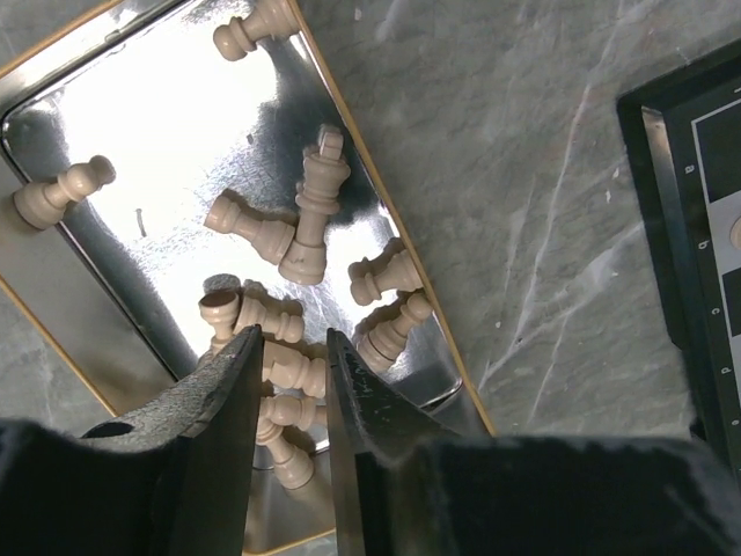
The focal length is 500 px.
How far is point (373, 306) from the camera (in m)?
0.210
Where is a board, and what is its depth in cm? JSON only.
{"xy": [713, 122], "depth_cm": 16.9}
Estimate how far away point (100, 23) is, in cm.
13.3
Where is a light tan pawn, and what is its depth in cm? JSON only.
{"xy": [41, 202], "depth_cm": 17.3}
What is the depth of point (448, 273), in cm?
20.7
